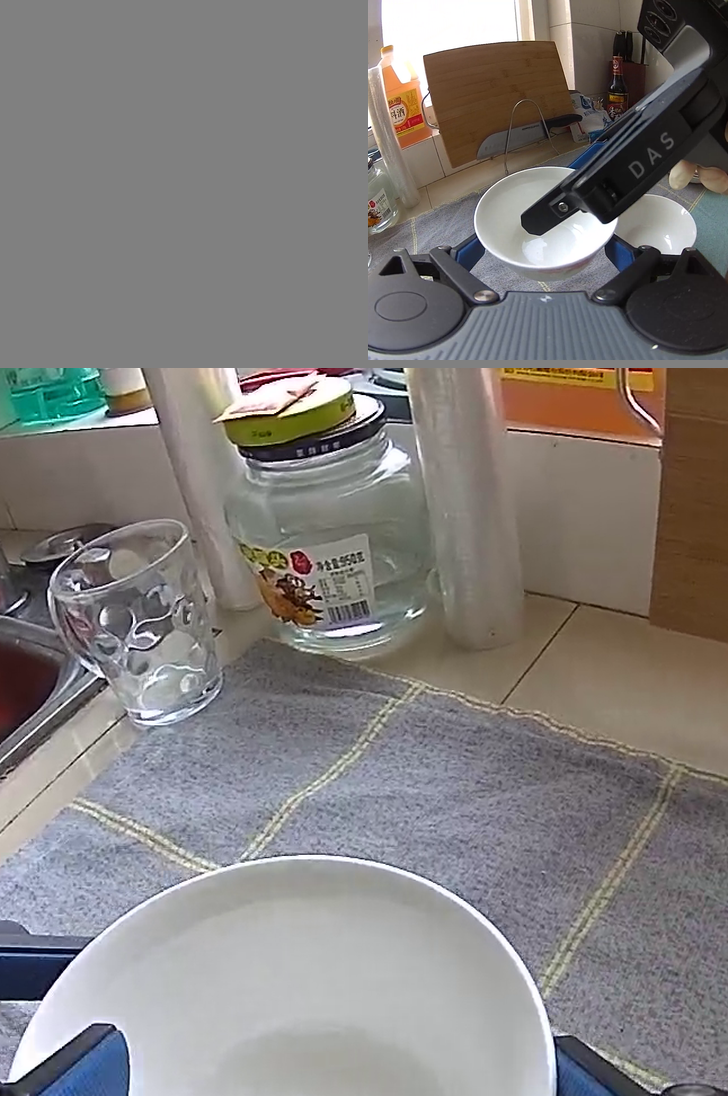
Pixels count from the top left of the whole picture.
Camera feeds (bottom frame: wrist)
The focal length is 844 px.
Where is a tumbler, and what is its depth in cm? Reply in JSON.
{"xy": [136, 618], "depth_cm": 42.1}
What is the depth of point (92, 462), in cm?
65.4
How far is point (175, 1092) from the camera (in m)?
0.16
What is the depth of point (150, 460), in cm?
60.9
